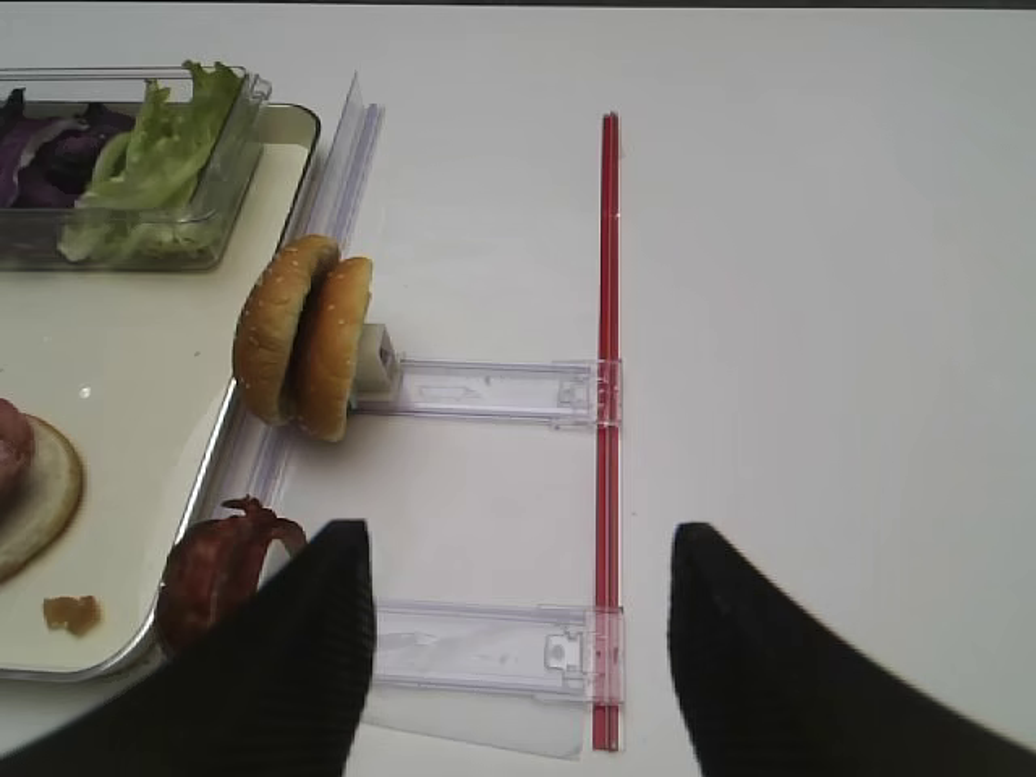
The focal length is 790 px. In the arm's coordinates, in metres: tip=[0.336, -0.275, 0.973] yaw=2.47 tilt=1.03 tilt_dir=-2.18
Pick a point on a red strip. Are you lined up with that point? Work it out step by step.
Red strip: at (607, 326)
Going straight down, the gripper lands: below the image
Gap right in the image ~ 0.028 m
Gap up in the image ~ 0.230 m
Image right, in the arm's axes = (cos(yaw), sin(yaw)) = (cos(2.47), sin(2.47)) = (-0.783, 0.622)
Image up, in the arm's axes = (-sin(yaw), cos(yaw)) = (-0.622, -0.783)
Move = gap right * image right + gap up * image up = 0.028 * (-0.783, 0.622) + 0.230 * (-0.622, -0.783) = (-0.165, -0.163) m
Target = tip + move = (0.336, -0.275) + (-0.165, -0.163) = (0.171, -0.438) m
Length of the move = sqrt((-0.165)**2 + (-0.163)**2) = 0.232 m
Lined up (within 0.02 m)? 0.232 >= 0.02, so no
